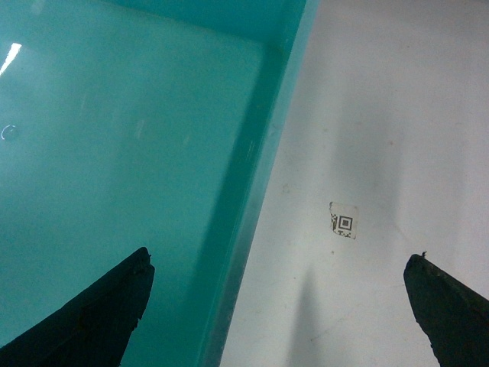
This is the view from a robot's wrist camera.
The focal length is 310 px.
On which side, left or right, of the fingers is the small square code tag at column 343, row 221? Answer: Right.
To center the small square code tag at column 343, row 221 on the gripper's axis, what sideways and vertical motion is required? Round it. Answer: Right 4 centimeters / down 4 centimeters.
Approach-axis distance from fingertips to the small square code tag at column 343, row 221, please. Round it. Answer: About 7 centimeters.
